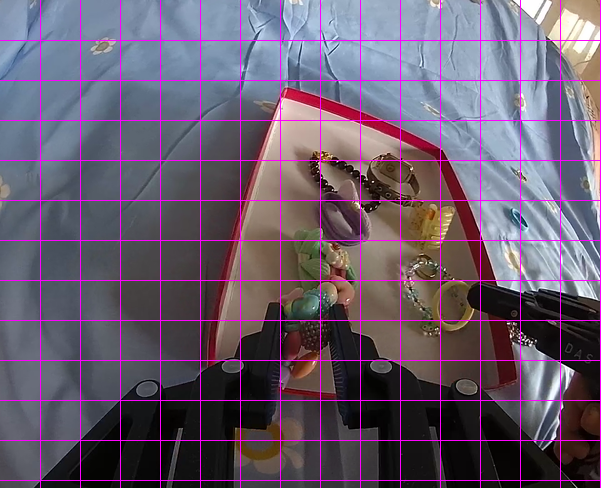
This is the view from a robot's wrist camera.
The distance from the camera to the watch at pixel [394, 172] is 27.5 cm.
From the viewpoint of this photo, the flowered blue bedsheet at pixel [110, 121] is 22.6 cm away.
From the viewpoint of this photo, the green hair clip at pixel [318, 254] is 17.8 cm away.
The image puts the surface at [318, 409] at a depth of 13.9 cm.
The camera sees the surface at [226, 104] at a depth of 26.4 cm.
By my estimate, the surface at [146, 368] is 12.7 cm from the camera.
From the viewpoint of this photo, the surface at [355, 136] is 30.6 cm away.
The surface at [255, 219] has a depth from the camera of 19.6 cm.
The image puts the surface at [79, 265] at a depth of 14.3 cm.
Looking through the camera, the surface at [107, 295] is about 13.9 cm away.
